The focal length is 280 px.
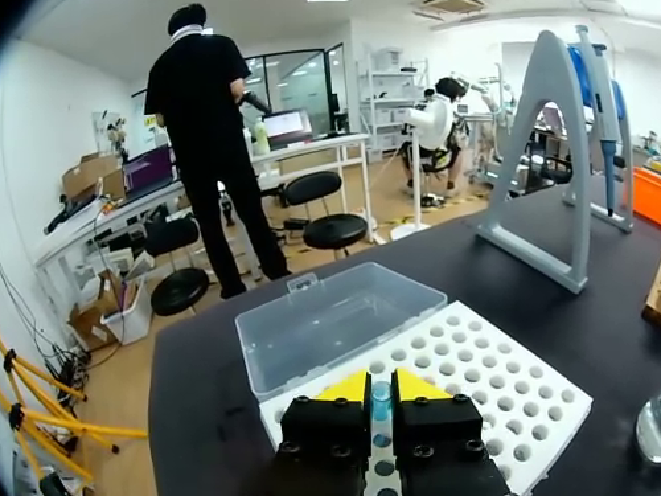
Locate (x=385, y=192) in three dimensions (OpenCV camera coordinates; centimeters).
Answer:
(56.2, -58.6, 286.6)

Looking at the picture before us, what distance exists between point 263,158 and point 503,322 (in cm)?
145.7

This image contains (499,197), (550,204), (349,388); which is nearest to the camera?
(349,388)

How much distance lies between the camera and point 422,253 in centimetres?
33.1

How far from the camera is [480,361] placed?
0.116m

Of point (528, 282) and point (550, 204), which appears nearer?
point (528, 282)

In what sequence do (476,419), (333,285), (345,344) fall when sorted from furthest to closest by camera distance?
(333,285) → (345,344) → (476,419)

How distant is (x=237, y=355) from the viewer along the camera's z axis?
0.235 metres

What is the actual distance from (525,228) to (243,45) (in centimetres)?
586.7

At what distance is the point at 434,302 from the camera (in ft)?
0.589

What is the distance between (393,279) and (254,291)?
0.169m

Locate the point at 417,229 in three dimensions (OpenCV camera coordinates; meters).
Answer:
(0.594, -0.132, 1.873)

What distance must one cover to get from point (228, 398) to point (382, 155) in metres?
4.568

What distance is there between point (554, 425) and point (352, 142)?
166.7cm

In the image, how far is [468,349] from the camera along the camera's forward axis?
0.124 meters

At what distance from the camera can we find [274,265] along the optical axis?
1495 millimetres

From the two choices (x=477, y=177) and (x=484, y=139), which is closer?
(x=477, y=177)

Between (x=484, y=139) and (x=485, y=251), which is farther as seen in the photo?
(x=484, y=139)

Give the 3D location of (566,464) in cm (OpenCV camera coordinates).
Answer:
(14.0, 13.6, 8.6)

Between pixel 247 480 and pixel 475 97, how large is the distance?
4.151m

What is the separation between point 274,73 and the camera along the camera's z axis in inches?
187.24

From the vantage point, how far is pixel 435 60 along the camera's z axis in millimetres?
4152

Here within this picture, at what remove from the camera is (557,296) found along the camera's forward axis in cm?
21.6
